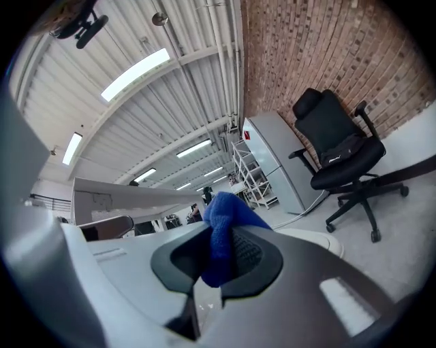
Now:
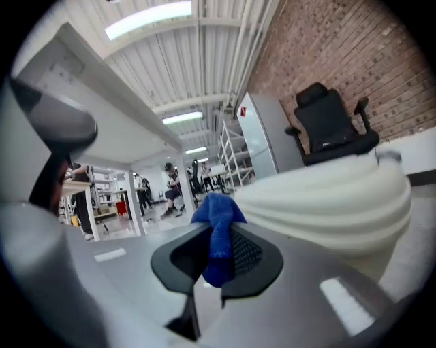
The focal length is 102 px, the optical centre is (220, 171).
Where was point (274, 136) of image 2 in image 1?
[282, 154]
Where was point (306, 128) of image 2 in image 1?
[311, 140]
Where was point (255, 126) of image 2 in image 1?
[262, 148]
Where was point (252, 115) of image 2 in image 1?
[256, 138]
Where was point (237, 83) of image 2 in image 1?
[234, 104]
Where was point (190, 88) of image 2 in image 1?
[193, 121]
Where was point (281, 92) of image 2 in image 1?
[278, 104]
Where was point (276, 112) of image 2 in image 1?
[278, 127]
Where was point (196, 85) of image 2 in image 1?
[198, 117]
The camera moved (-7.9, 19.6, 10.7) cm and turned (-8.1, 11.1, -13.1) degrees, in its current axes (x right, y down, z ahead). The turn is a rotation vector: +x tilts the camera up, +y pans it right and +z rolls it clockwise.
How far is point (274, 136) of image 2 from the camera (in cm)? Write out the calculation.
In image 1: (282, 154)
Lens distortion: too large to triangulate
Depth ~ 114.9 cm
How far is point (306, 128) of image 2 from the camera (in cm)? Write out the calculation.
In image 1: (311, 140)
Lens distortion: too large to triangulate
Depth ~ 77.4 cm
